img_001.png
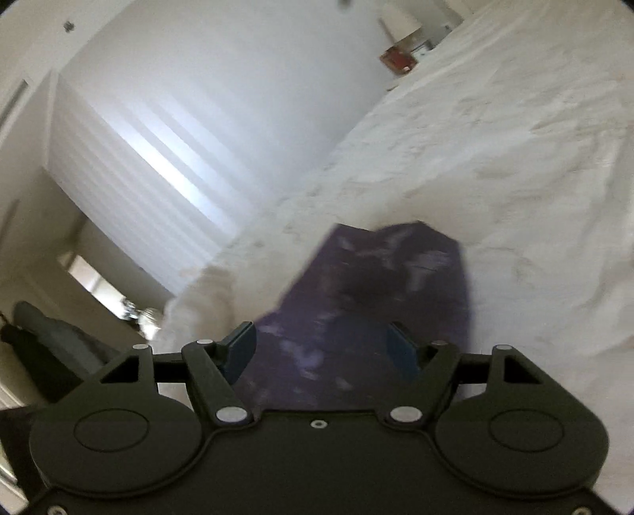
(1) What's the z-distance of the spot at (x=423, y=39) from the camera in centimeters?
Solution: About 122.2 cm
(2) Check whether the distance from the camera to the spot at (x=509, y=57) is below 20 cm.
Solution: No
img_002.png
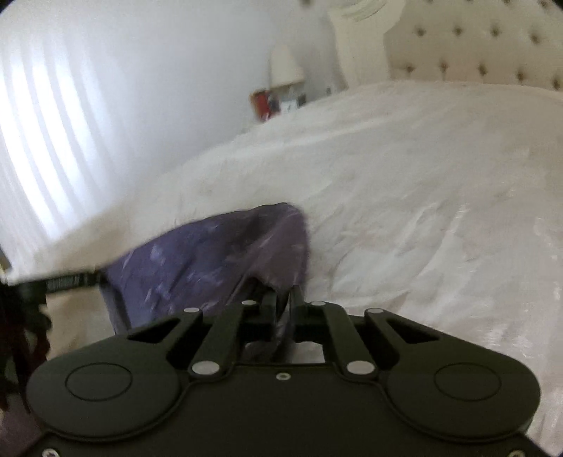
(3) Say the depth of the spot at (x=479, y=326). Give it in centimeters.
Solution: About 14.2 cm
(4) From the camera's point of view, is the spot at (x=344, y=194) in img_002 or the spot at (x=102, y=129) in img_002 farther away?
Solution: The spot at (x=102, y=129) in img_002
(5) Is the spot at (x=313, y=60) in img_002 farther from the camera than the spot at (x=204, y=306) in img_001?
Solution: Yes
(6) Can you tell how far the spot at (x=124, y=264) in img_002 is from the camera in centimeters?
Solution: About 22.1 cm
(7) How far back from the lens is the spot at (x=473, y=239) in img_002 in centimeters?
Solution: About 20.5 cm
